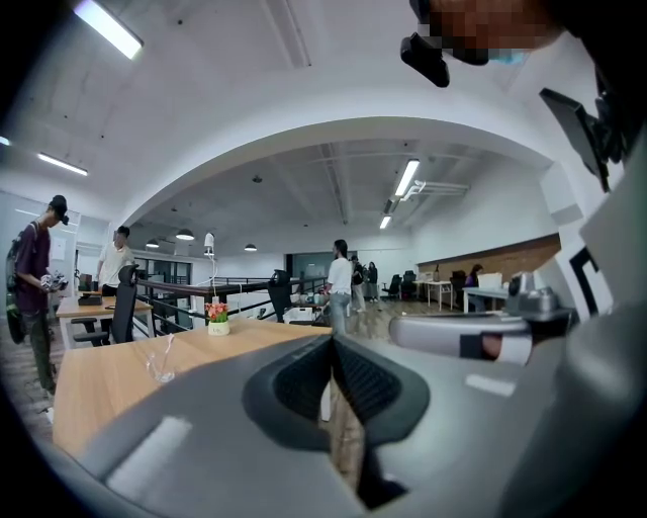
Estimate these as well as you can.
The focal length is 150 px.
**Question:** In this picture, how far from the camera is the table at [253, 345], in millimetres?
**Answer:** Roughly 643 mm from the viewpoint.

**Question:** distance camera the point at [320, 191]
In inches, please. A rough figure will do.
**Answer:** Somewhere near 161 in.

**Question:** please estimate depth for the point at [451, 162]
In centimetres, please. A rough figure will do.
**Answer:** Around 222 cm.

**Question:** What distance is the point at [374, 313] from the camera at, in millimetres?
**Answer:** 3876 mm.

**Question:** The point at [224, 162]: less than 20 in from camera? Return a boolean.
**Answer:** False

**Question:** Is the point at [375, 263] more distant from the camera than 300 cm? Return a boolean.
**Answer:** True

